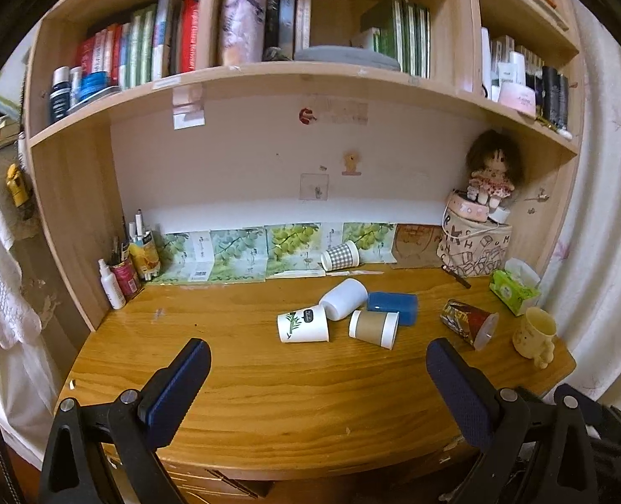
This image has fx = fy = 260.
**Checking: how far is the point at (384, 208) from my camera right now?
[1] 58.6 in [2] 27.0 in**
[2] 27.0 in

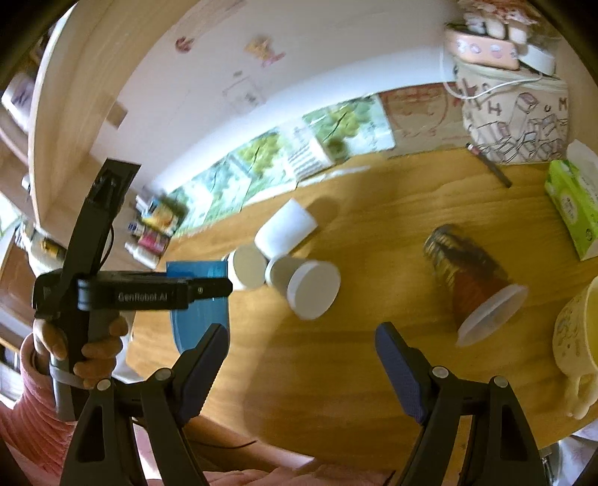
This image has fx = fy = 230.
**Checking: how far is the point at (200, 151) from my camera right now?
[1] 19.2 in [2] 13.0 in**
[1] 19.2 in

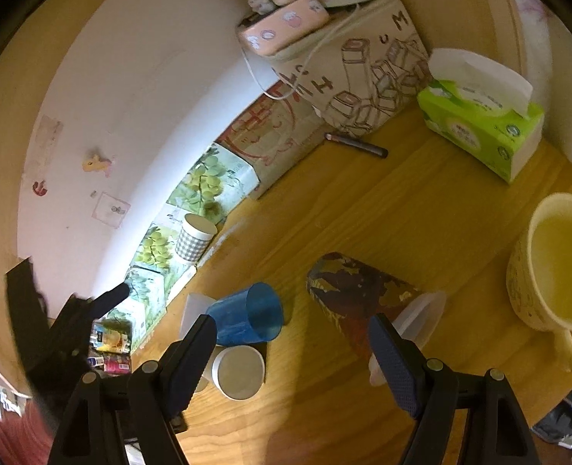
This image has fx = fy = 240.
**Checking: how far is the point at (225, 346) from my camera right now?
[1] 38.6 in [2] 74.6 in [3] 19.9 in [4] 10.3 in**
[4] 10.3 in

